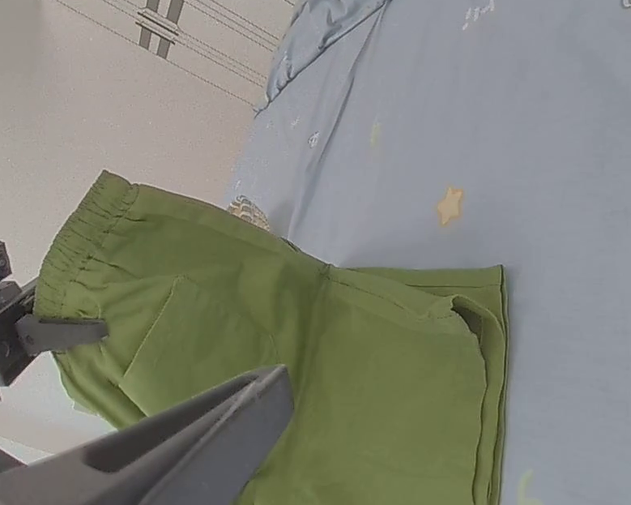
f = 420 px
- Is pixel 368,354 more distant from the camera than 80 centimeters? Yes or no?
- No
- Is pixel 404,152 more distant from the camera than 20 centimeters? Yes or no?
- Yes
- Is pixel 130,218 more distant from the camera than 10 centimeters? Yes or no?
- Yes
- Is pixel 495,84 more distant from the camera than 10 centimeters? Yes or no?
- Yes
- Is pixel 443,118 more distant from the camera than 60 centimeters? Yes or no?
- No
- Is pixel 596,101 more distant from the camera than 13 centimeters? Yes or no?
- Yes
